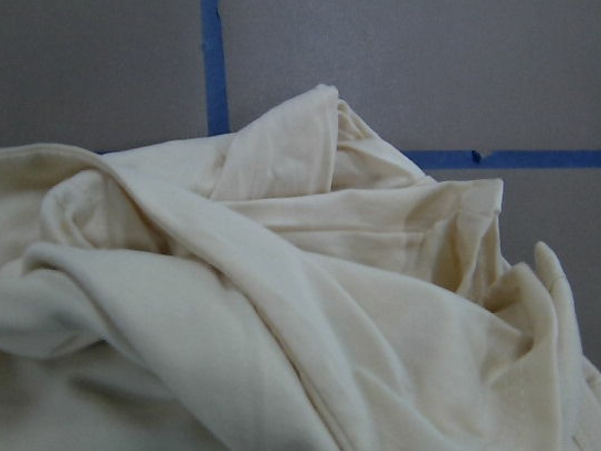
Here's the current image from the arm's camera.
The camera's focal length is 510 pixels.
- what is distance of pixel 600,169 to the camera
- 0.274 m or so.
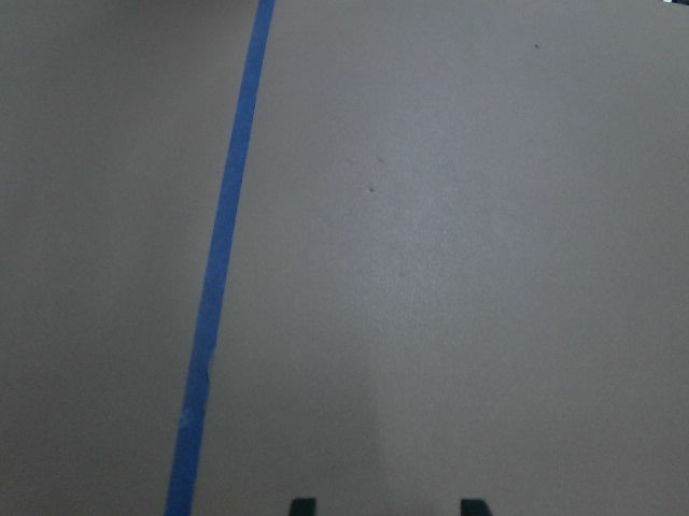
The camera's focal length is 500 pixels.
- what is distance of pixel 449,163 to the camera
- 0.288 m or so.
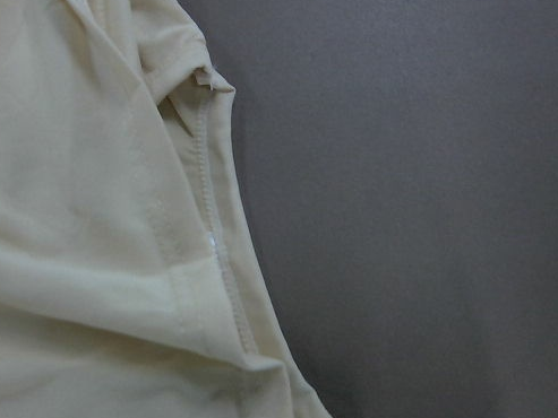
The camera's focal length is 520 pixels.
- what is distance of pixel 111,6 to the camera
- 0.235 m or so.
